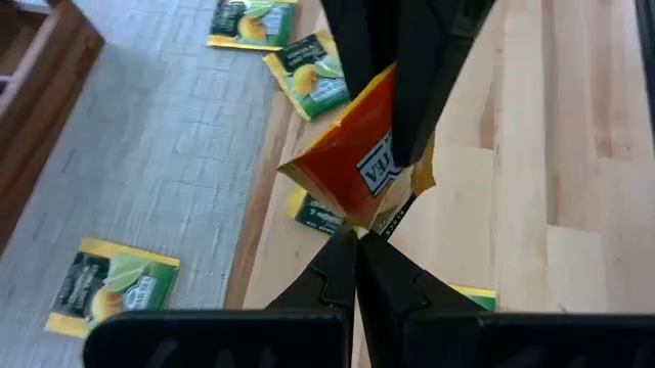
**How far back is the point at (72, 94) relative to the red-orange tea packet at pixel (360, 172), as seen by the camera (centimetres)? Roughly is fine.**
19 cm

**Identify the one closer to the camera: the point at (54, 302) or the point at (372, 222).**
the point at (372, 222)

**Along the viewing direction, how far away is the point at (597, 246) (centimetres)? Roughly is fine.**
26 cm

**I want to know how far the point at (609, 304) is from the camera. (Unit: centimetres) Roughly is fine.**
25 cm

